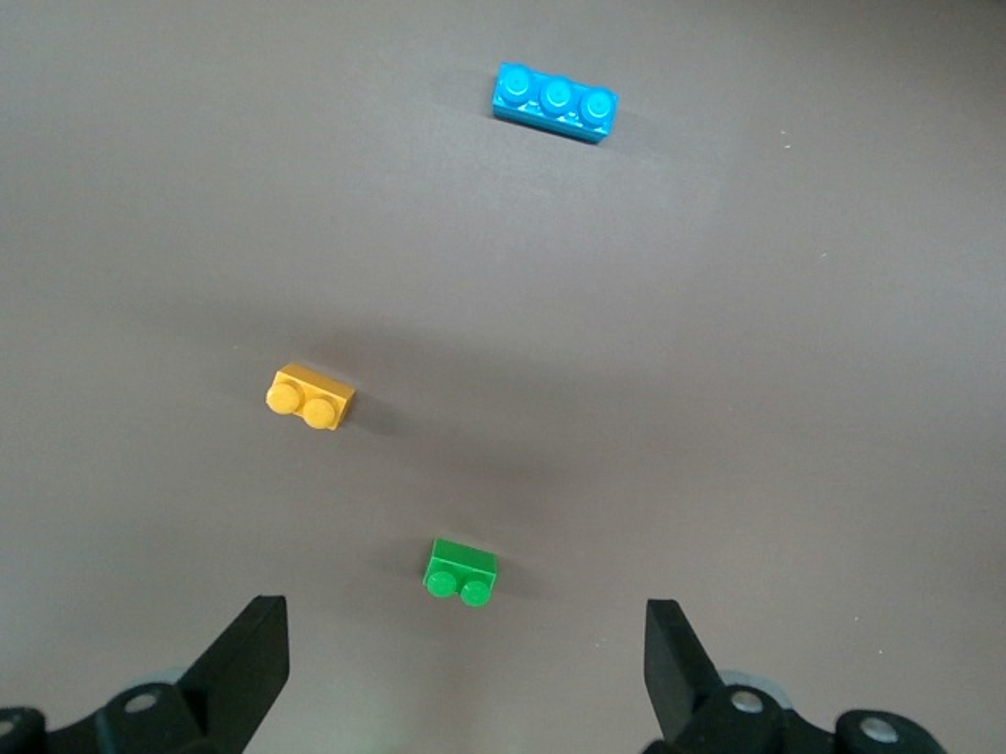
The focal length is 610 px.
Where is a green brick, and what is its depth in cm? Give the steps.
Pixel: (459, 569)
Edge pixels: (427, 564), (494, 583)
Size in the image = √((494 - 427)² + (583 - 564)²) = 70 px
Actual size ≈ 6.4 cm
Depth = focal length · actual size / size in the image = 610 · 6.4 / 70 = 55.8 cm
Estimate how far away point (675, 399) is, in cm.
57.3
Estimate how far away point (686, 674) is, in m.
0.116
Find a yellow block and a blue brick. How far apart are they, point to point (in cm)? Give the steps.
Yellow block: at (305, 393), depth ≈ 51.5 cm
Blue brick: at (532, 98), depth ≈ 47.0 cm
Gap across the image ≈ 29.8 cm
Depth gap = 51.5 - 47.0 = 4.5 cm
Distance = √(gap across the image² + depth gap²) = √(29.8² + 4.5²) = 30.1 cm
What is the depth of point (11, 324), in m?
0.524
